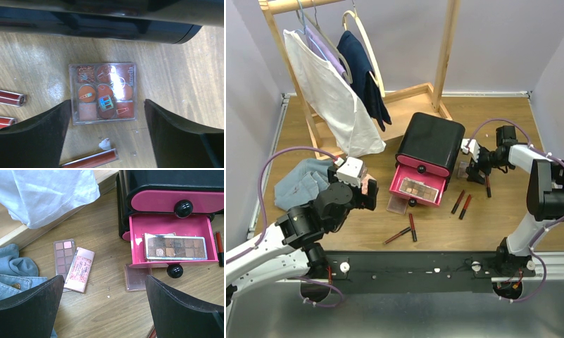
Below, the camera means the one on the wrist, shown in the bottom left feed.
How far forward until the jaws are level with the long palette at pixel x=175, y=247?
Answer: That'd be 13.4 centimetres.
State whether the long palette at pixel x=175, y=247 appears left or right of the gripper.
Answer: The long palette at pixel x=175, y=247? right.
